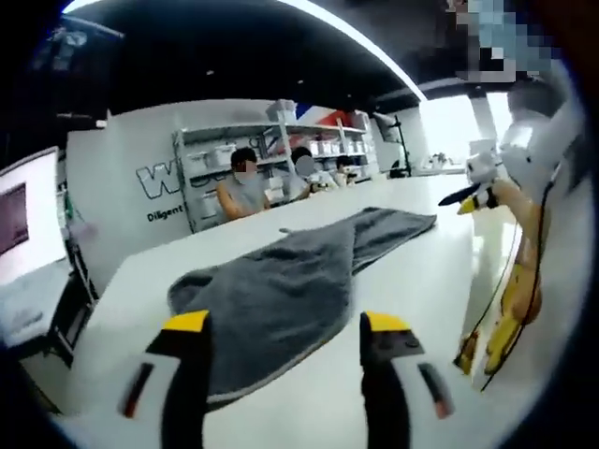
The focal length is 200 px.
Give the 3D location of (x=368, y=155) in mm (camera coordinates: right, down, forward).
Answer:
(1950, -1865, 4808)

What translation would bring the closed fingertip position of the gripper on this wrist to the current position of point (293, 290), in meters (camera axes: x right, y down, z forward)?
(0.000, 0.046, 0.159)

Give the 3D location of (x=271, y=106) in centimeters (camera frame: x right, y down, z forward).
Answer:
(-40.8, -207.1, 297.1)

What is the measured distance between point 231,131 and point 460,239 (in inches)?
107.76

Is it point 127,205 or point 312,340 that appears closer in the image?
point 312,340

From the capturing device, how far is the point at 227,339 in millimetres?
194

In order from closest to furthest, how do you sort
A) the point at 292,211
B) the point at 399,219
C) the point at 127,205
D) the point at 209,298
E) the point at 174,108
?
the point at 209,298 → the point at 399,219 → the point at 292,211 → the point at 127,205 → the point at 174,108

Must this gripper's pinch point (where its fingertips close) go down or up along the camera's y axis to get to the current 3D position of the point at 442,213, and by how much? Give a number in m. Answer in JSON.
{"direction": "up", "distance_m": 0.087}

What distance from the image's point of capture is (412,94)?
13.371ft

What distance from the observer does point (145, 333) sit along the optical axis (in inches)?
8.47

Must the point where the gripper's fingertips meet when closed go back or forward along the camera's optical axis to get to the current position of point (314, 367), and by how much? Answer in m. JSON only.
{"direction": "forward", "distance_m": 0.028}

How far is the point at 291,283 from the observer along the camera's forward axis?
0.299 meters

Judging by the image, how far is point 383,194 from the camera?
1.080 meters

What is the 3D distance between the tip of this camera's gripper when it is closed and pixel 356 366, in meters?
0.099

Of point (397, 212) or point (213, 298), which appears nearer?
point (213, 298)

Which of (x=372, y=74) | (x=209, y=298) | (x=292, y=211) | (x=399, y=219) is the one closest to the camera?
(x=209, y=298)

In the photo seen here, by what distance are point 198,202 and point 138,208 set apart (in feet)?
2.847

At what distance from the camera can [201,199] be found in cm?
240.0

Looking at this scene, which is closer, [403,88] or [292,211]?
[292,211]

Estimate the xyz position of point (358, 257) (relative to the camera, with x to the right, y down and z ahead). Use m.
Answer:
(0.116, 0.059, 0.345)

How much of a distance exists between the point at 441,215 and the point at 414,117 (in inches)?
235.85

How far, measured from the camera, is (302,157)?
2.757 meters

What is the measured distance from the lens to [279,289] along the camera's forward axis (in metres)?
0.293

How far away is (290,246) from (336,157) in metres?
3.776

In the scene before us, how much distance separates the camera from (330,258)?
35.1cm

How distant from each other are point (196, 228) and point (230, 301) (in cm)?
244.4

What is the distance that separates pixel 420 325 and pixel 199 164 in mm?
2576
